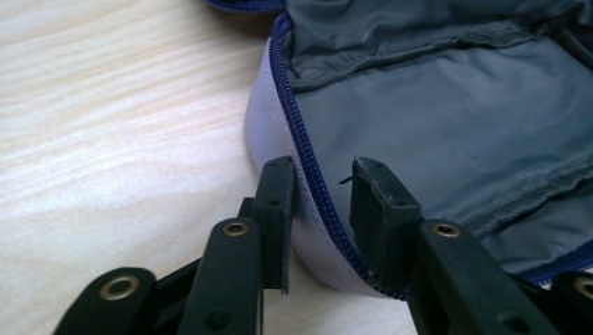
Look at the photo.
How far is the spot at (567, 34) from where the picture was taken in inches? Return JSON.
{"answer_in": 7.6}
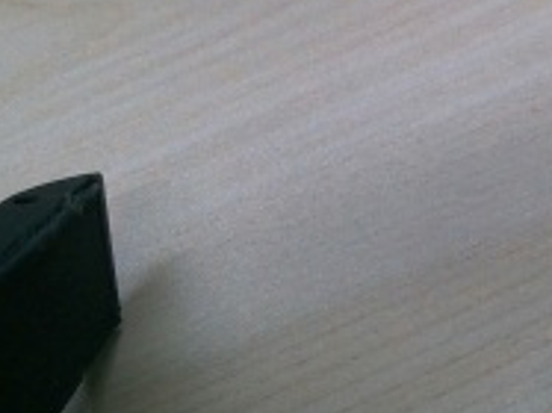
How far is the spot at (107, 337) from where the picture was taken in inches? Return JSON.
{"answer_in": 4.0}
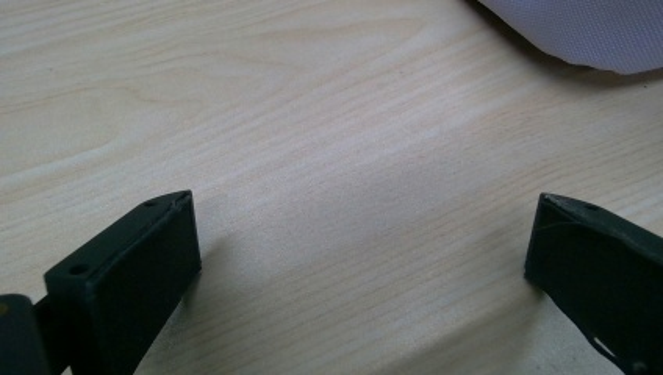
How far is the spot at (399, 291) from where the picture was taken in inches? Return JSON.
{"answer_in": 3.9}
